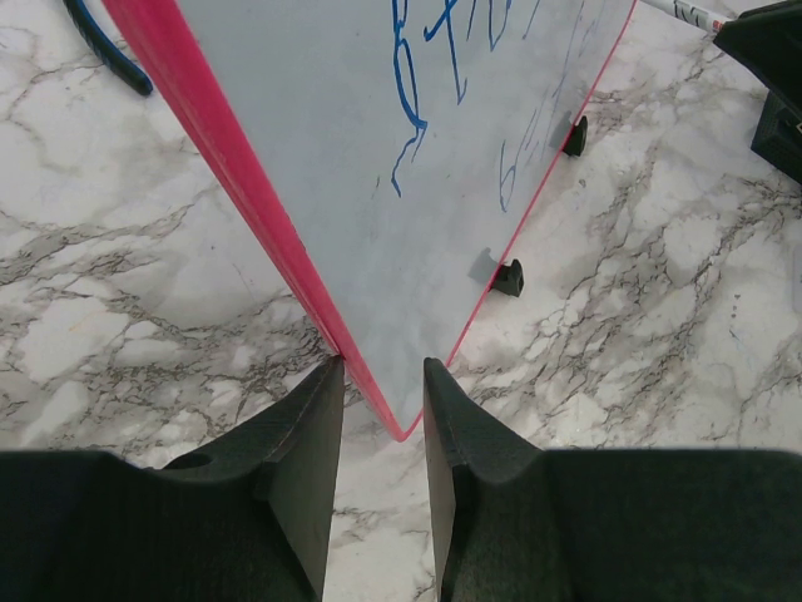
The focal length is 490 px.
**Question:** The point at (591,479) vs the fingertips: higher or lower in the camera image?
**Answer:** lower

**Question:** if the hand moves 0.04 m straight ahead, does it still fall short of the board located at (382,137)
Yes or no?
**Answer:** no

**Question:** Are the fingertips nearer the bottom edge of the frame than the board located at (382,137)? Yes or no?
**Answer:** yes

